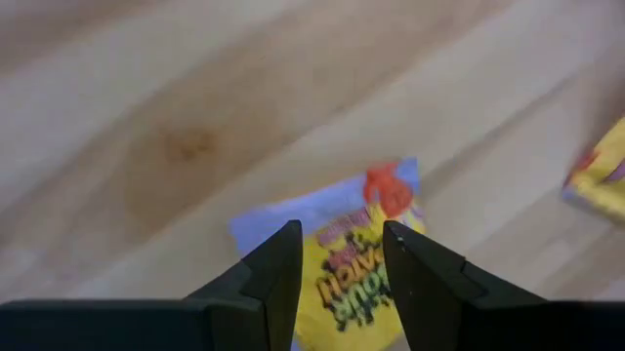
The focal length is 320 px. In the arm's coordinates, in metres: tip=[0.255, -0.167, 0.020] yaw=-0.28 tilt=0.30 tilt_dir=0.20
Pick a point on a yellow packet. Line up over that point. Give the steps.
Yellow packet: at (348, 268)
Where the gripper would land: (325, 213)
Gap right in the image ≈ 0.009 m
Gap up in the image ≈ -0.023 m
Image right, in the arm's axes = (cos(yaw), sin(yaw)) = (cos(-0.28), sin(-0.28)) = (0.961, -0.276)
Image up, in the arm's axes = (-sin(yaw), cos(yaw)) = (0.276, 0.961)
Move = gap right × image right + gap up × image up = 0.009 × (0.961, -0.276) + (-0.023) × (0.276, 0.961) = (0.002, -0.025) m
Goal = tip + move = (0.255, -0.167) + (0.002, -0.025) = (0.257, -0.192) m
Length of the move = √(0.002² + (-0.025)²) = 0.025 m
Lined up already (within 0.02 m)? 0.025 ≥ 0.02, so no
